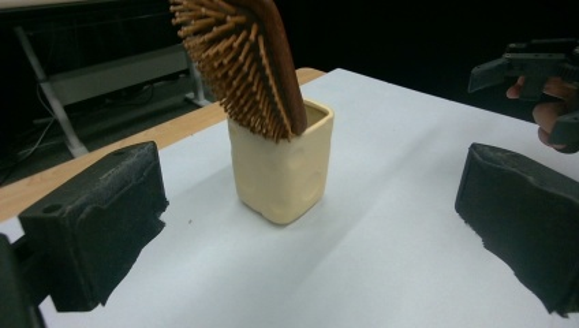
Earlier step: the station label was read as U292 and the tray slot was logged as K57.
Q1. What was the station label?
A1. U292

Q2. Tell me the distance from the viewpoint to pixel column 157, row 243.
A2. ~29.4 cm

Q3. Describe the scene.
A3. A wooden hairbrush with its bristles up stands in a cream, square-sided cup on a white tabletop. Dark gripper fingers show at the left and right edges, and a hand with another dark device is at the upper right. The background is dark, with a grey table frame at the upper left.

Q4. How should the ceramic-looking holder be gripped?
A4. Gently, by its opposite sides, keeping it upright.

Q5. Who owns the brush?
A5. Can't tell from the photo.

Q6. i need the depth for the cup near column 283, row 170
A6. ~26.3 cm

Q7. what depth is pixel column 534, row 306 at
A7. ~25.1 cm

